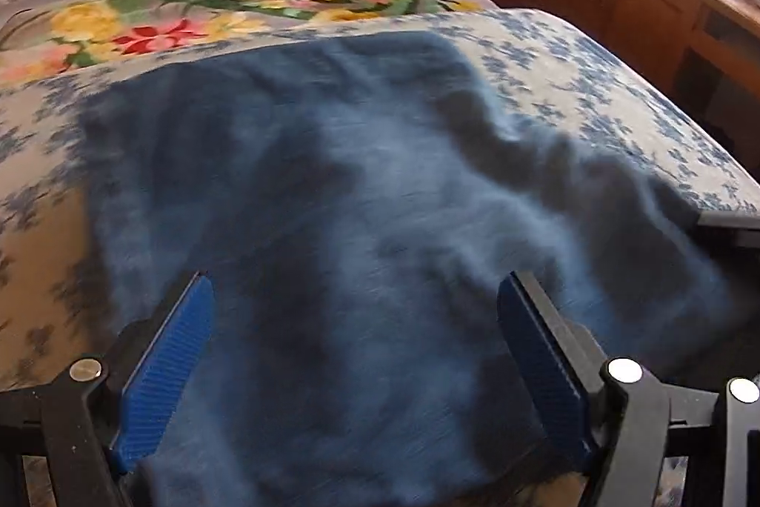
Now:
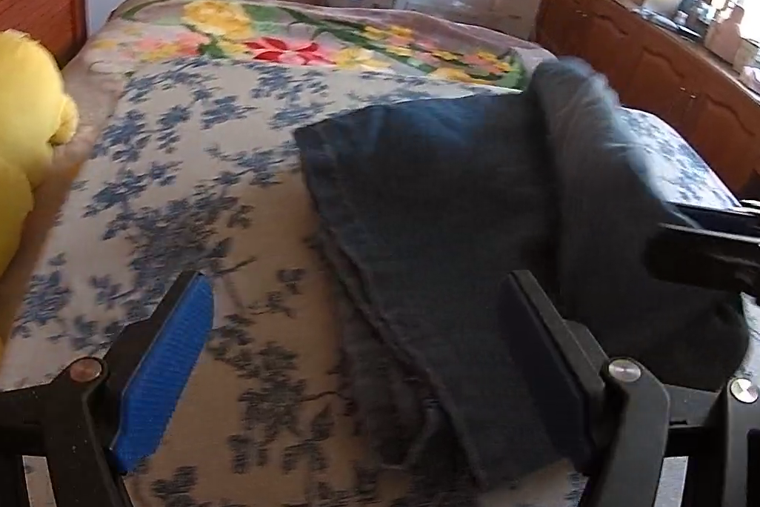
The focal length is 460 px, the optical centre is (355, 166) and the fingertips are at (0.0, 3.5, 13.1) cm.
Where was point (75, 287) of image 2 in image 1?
out of view
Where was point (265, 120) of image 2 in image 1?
[41, 146]
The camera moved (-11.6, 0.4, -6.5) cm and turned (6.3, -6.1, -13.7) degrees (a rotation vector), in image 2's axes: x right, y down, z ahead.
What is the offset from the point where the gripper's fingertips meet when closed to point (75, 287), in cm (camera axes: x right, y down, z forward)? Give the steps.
Match in image 1: out of view, so can't triangulate
Depth by eye: about 20.6 cm
Right of the camera: about -14.9 cm
Down from the camera: about 6.4 cm
Offset = (right, down, depth) - fingertips = (-14.9, 6.4, 20.6) - (0.0, 3.5, 13.1) = (-14.9, 2.9, 7.5) cm
Between the fingers? no
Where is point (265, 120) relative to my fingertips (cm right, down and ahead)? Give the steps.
Match in image 1: (41, 146)
Lens distortion: too large to triangulate
Depth by eye: about 36.1 cm
Right of the camera: about -7.2 cm
Down from the camera: about -3.7 cm
Offset = (right, down, depth) - fingertips = (-7.2, -3.7, 36.1) - (0.0, 3.5, 13.1) = (-7.2, -7.2, 23.0) cm
Between the fingers? no
